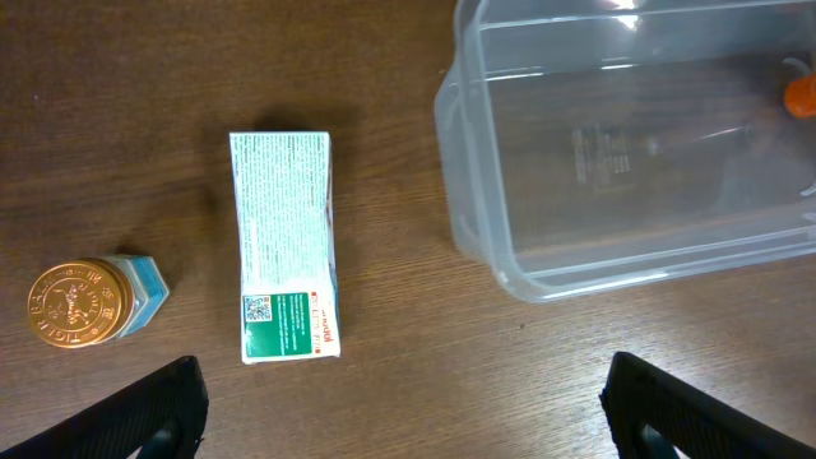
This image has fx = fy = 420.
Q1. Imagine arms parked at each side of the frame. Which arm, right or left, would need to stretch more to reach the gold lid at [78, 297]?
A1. Right.

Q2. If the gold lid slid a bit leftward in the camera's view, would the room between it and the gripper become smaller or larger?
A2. Larger.

